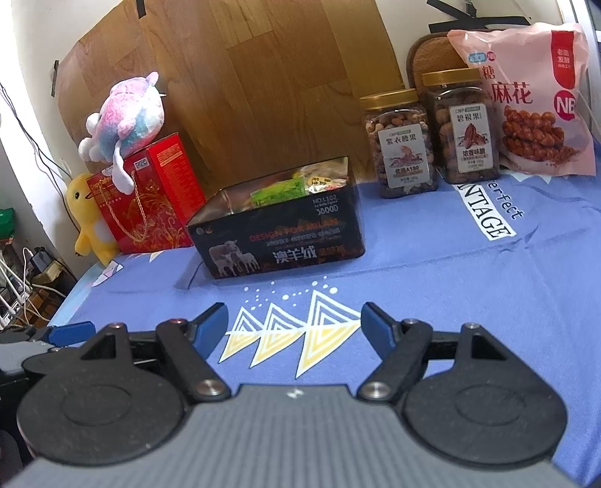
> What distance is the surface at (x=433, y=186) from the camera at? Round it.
Depth: 38 centimeters.
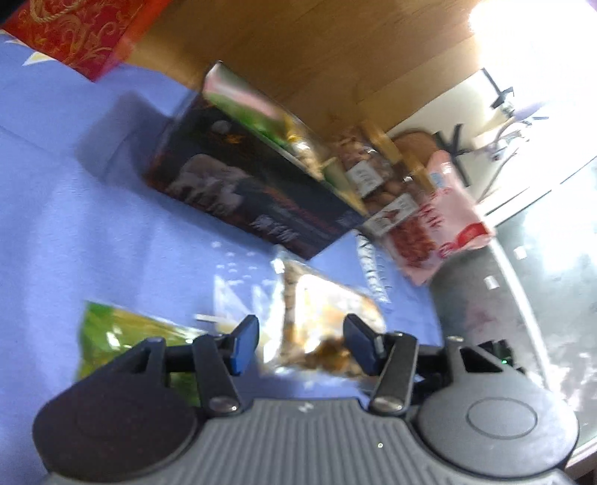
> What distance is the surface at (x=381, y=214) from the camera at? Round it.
Depth: 48 centimeters.
